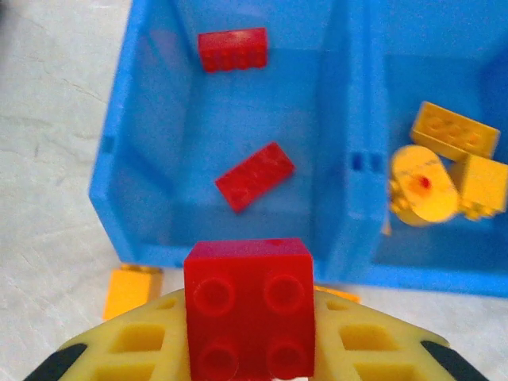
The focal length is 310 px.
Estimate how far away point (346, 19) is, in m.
0.202
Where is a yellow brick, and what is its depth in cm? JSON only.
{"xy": [135, 285], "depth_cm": 23.7}
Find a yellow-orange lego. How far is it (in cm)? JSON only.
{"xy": [450, 134], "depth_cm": 26.4}
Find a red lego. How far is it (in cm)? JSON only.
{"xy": [249, 289], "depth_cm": 7.1}
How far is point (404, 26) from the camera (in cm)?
27.0
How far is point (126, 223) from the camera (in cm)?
19.7
